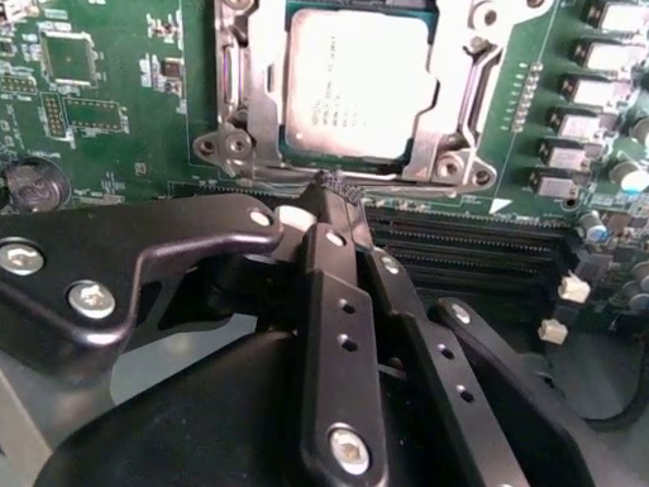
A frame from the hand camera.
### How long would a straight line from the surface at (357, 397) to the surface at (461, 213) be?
about 121 mm

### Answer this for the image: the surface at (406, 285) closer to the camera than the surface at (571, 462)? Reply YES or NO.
NO

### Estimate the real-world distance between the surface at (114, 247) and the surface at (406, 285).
about 69 mm

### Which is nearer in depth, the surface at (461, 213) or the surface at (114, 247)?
the surface at (114, 247)

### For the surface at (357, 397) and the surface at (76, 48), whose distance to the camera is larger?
the surface at (76, 48)

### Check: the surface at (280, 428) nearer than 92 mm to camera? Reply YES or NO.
YES

